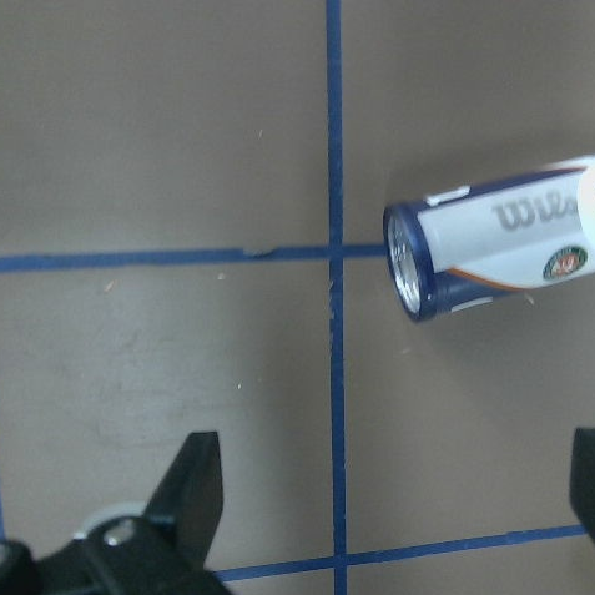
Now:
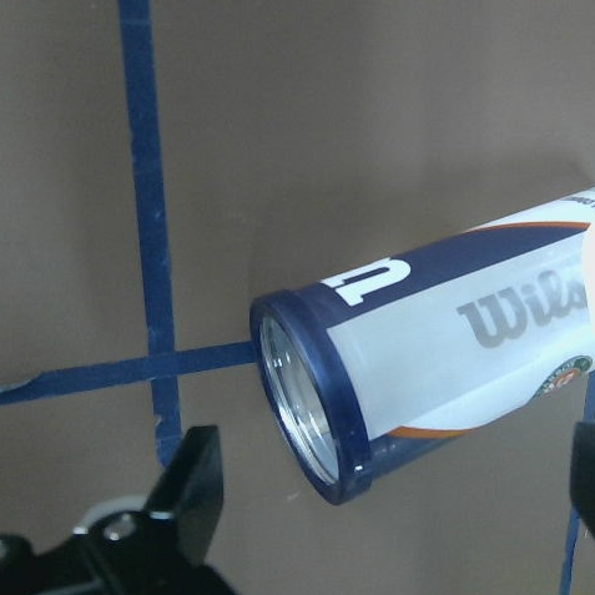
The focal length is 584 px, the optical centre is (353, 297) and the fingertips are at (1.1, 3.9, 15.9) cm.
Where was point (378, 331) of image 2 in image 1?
[445, 218]
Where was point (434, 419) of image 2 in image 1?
[474, 268]
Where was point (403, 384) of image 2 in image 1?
[455, 245]
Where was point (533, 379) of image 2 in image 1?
[540, 255]
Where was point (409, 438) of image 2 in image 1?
[459, 280]
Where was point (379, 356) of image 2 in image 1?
[444, 230]
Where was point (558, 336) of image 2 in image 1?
[556, 229]
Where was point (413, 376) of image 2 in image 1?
[461, 241]
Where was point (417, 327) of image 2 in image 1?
[466, 216]
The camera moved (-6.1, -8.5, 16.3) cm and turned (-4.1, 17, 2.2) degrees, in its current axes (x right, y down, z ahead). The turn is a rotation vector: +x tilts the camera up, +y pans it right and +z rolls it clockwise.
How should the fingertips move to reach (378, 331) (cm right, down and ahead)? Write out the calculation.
In image 1: (445, 218)
Lens distortion: small
With the camera's turn undone = (445, 218) rotated by (4.1, -17, -2.2) degrees = (266, 175)
Disparity in y = 175 - 331 = -156 px
Pixels from centre = 175 - 297 = -122 px
Depth = (focal length * move down - pixels from centre * move ahead) / disparity = (584 * (-8.5) - (-122) * 16.3) / (-156) = (-4964 - (-1988.6)) / (-156) = -2975.4 / (-156) = 19.1 cm
Right of the camera = (x - centre x) * depth / focal length = (378 - 353) * 19.1 / 584 = 0.8 cm
Down from the camera = (y - centre y) * depth / focal length = (331 - 297) * 19.1 / 584 = 1.1 cm
From the fingertips = (right, down, depth) - fingertips = (0.8, 1.1, 19.1) - (1.1, 3.9, 15.9) = (-0.3, -2.8, 3.2) cm
Is that point where the fingertips would close? no
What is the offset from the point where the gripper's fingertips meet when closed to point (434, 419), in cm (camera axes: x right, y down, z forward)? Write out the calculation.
In image 1: (474, 268)
Lens distortion: small
With the camera's turn undone = (474, 268) rotated by (4.1, -17, -2.2) degrees = (297, 225)
Disparity in y = 225 - 419 = -194 px
Pixels from centre = 225 - 297 = -72 px
Depth = (focal length * move down - pixels from centre * move ahead) / disparity = (584 * (-8.5) - (-72) * 16.3) / (-194) = (-4964 - (-1173.6)) / (-194) = -3790.4 / (-194) = 19.5 cm
Right of the camera = (x - centre x) * depth / focal length = (434 - 353) * 19.5 / 584 = 2.7 cm
Down from the camera = (y - centre y) * depth / focal length = (419 - 297) * 19.5 / 584 = 4.1 cm
From the fingertips = (right, down, depth) - fingertips = (2.7, 4.1, 19.5) - (1.1, 3.9, 15.9) = (1.6, 0.2, 3.6) cm
Is that point where the fingertips would close? no
